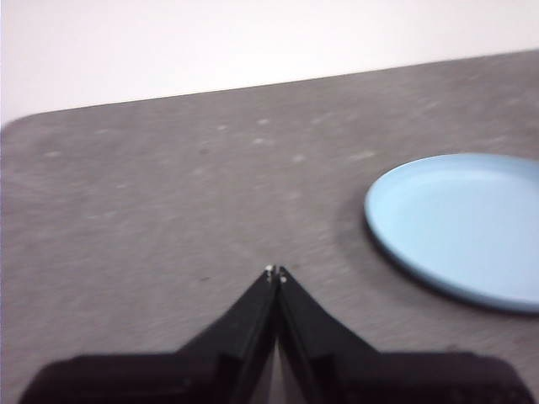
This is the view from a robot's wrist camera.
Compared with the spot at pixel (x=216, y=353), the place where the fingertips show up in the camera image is higher.
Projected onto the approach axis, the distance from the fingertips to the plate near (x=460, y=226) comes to 20 cm.
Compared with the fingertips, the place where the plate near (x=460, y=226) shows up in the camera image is higher.
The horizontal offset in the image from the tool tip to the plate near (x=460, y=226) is 16 cm right.
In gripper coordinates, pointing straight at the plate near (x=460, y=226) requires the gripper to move down.
